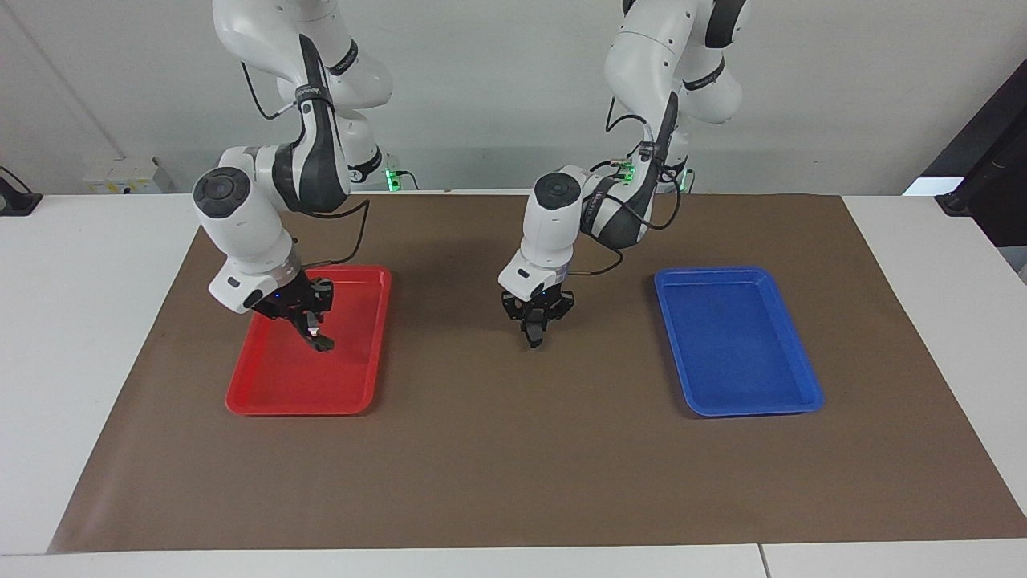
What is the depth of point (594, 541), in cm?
78.7
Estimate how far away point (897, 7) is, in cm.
153.3
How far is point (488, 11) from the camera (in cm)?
149.2
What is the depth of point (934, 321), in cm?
105.4
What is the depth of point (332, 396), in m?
0.92
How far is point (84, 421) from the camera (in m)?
0.88
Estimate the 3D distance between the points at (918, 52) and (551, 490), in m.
1.92
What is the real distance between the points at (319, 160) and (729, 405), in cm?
80.7
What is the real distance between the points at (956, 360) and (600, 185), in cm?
84.8
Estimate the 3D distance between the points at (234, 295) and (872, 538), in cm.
106.3
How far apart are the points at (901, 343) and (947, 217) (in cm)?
47.0
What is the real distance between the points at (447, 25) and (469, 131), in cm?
39.9
